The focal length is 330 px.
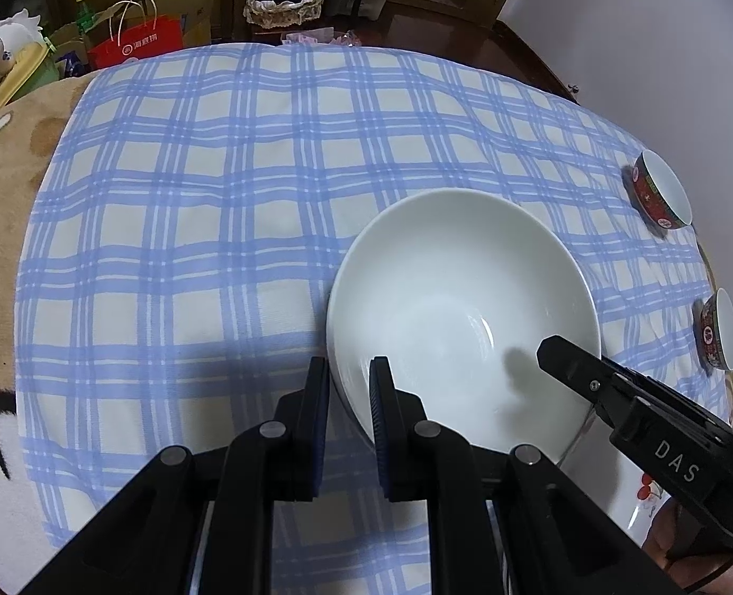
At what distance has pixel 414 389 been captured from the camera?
0.168 meters

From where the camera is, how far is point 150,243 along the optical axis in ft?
0.518

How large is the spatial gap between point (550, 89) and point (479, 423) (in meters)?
1.875

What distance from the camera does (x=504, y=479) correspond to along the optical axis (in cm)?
6.6

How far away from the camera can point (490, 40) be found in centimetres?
140.8

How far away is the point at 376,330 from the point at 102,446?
0.160 meters

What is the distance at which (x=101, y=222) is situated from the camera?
0.147 m

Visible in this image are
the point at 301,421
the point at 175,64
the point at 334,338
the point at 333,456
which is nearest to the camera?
the point at 301,421

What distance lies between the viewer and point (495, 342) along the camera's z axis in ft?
0.587

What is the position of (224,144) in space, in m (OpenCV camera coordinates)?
(-0.101, -0.109, 0.198)

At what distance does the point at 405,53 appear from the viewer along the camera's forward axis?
0.867 ft

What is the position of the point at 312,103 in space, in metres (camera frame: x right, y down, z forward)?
(-0.042, -0.155, 0.225)

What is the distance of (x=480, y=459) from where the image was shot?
0.074 metres

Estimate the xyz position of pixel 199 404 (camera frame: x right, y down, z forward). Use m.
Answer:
(-0.084, 0.055, 0.143)

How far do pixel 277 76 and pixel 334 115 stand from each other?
0.225 ft

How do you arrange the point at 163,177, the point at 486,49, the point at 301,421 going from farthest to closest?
the point at 486,49 > the point at 163,177 > the point at 301,421

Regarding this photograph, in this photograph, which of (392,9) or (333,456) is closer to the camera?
(333,456)

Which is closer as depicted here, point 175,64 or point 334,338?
point 334,338

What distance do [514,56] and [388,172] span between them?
2.002m

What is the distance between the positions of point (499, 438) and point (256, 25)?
3.900 feet

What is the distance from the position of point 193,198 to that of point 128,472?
0.165m

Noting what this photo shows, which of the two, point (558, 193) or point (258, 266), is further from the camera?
point (558, 193)

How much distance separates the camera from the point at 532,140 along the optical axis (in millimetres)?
277
